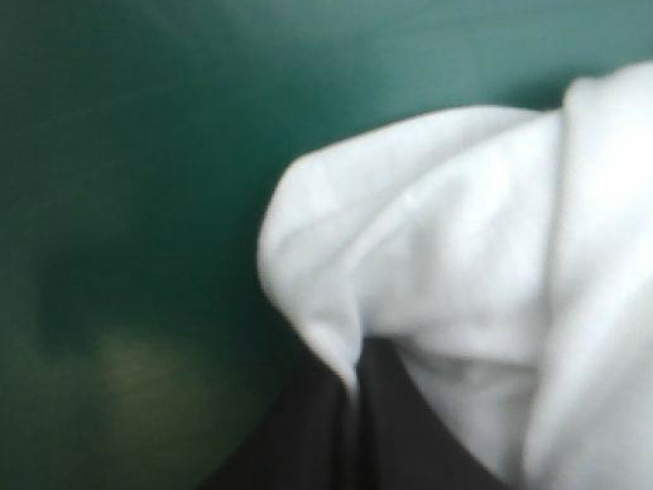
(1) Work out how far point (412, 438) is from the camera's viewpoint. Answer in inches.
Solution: 3.2 inches.
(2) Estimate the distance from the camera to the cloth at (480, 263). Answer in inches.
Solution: 4.4 inches.
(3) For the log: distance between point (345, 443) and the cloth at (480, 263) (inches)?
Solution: 1.6 inches.
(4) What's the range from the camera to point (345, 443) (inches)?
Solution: 4.3 inches.
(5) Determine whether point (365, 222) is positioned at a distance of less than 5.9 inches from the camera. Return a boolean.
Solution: True
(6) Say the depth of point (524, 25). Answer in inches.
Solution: 4.3 inches.
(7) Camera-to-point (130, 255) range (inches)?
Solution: 4.7 inches.
